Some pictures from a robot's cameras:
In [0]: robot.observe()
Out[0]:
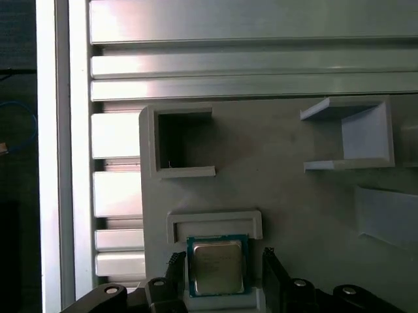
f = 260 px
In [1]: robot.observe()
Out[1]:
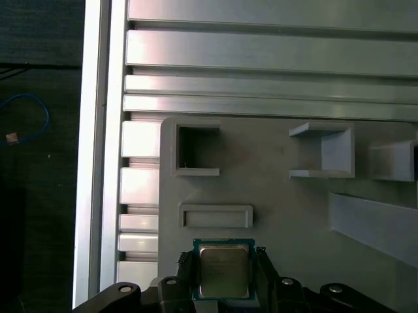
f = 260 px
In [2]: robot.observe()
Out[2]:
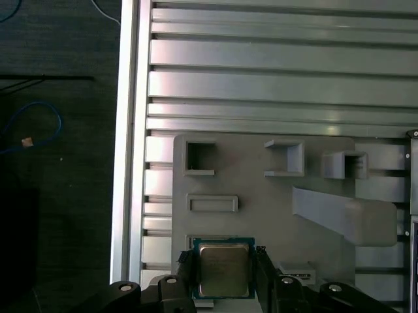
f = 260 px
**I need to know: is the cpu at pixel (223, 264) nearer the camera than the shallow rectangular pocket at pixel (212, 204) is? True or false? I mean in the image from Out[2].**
True

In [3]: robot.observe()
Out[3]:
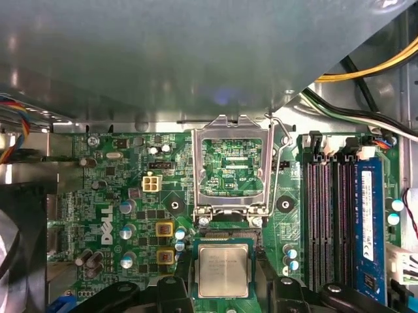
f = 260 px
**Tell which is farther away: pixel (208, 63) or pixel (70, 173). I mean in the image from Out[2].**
Looks like pixel (70, 173).

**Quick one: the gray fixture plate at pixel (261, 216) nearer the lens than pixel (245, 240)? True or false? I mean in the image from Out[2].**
False

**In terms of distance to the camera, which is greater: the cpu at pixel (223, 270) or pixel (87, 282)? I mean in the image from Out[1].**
Pixel (87, 282) is farther.

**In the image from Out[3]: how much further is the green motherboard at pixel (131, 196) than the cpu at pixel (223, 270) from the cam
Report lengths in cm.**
2.4 cm, approximately.

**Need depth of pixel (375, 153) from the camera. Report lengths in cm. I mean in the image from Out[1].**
Approximately 21.3 cm.

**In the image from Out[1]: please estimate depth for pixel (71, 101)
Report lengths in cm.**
Around 107.4 cm.

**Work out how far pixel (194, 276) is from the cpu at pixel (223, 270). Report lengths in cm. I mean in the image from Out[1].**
About 1.7 cm.

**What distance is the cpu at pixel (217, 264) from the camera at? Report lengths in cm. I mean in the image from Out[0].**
Depth: 15.5 cm.

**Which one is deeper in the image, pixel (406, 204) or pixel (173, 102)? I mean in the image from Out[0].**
Pixel (173, 102), by depth.

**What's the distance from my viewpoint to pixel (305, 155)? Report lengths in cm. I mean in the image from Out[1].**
21.6 cm or so.

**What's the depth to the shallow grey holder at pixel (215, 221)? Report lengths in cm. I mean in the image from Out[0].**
Close to 16.0 cm.

